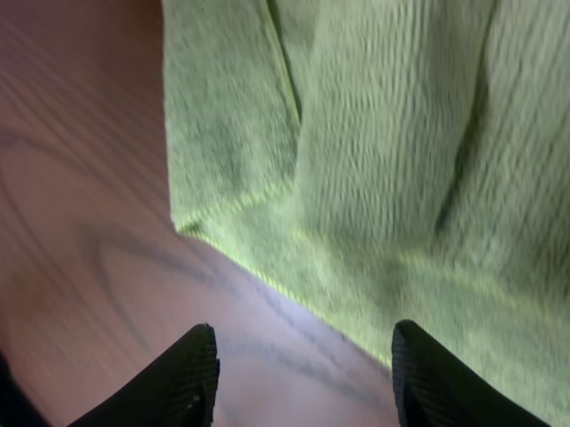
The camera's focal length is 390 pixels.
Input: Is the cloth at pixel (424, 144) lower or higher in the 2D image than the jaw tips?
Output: higher
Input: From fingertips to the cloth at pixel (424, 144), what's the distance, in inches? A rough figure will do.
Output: 3
